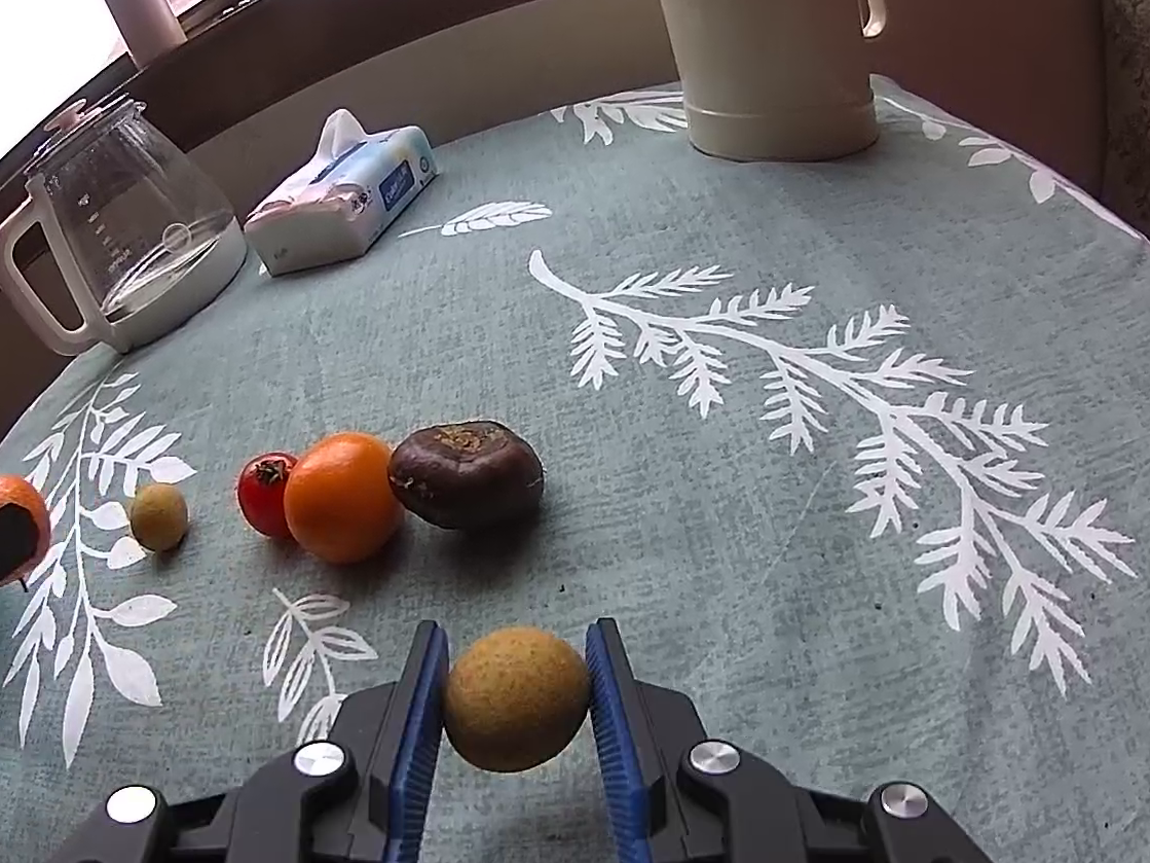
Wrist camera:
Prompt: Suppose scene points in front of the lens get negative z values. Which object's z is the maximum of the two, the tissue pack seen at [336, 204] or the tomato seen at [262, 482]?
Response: the tomato

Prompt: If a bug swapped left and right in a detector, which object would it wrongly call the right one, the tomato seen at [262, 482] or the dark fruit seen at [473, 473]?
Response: the tomato

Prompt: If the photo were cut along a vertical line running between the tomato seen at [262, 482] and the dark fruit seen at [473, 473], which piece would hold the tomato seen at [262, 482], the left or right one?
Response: left

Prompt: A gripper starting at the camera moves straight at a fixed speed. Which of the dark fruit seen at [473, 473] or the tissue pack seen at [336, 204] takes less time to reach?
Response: the dark fruit

